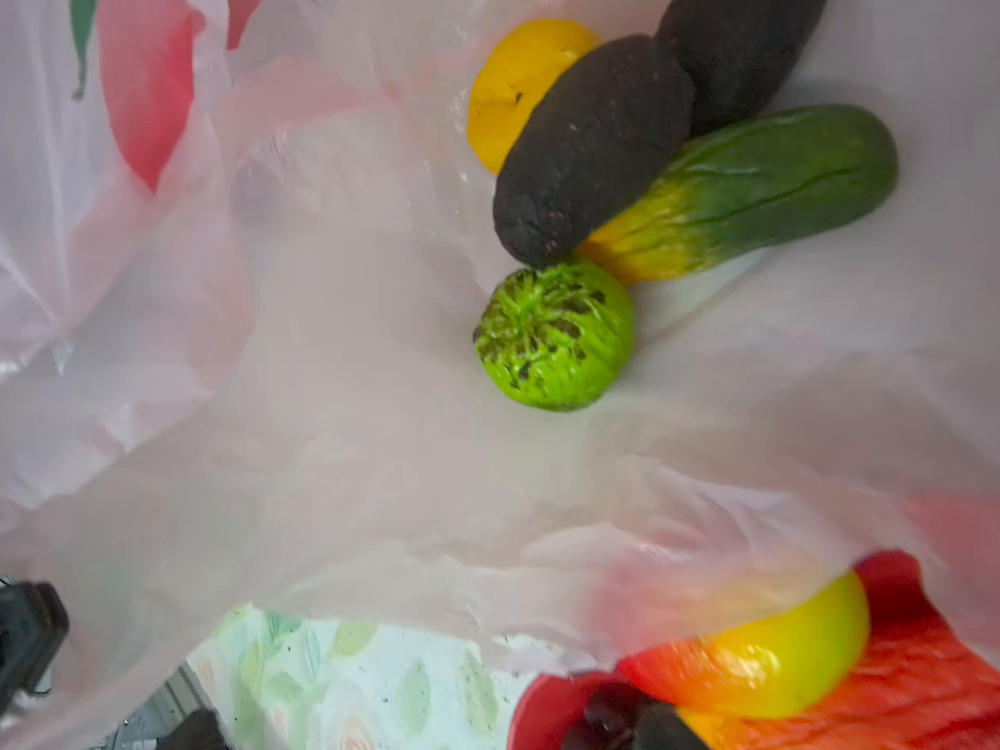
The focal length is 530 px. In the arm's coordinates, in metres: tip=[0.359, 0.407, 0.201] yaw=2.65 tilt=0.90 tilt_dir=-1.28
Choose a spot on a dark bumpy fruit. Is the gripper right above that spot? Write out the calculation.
Dark bumpy fruit: at (609, 125)
Where the gripper would land: (632, 637)
Offset right in the image ≈ -0.006 m
Offset up in the image ≈ 0.167 m
Image right, in the arm's axes = (cos(yaw), sin(yaw)) = (cos(2.65), sin(2.65)) = (-0.882, 0.472)
Image up, in the arm's axes = (-sin(yaw), cos(yaw)) = (-0.472, -0.882)
Move = offset right · image right + offset up · image up = -0.006 · (-0.882, 0.472) + 0.167 · (-0.472, -0.882) = (-0.074, -0.150) m
New position = tip + move = (0.359, 0.407) + (-0.074, -0.150) = (0.285, 0.257) m
Distance to move = √((-0.074)² + (-0.150)²) = 0.167 m
Lined up (within 0.02 m)? 0.167 ≥ 0.02, so no
